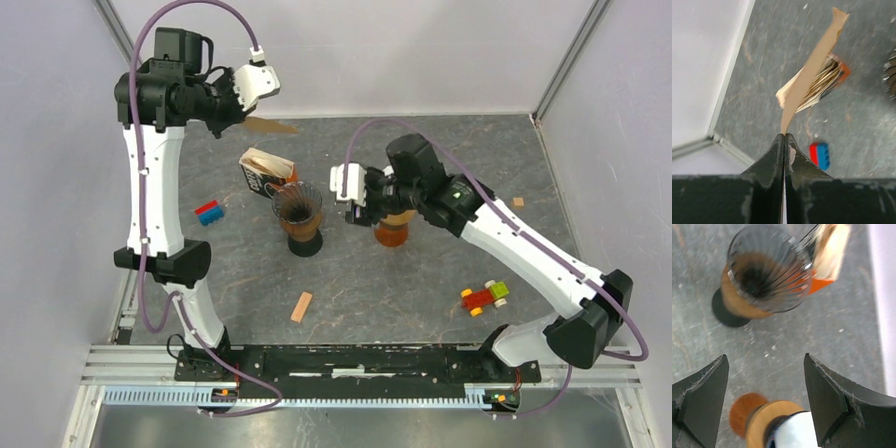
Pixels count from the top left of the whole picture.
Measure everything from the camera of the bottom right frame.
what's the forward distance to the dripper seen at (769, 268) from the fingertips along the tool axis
The dripper seen at (769, 268): 17.8 centimetres.
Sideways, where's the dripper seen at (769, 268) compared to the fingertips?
Best guess: 0.4 centimetres right.
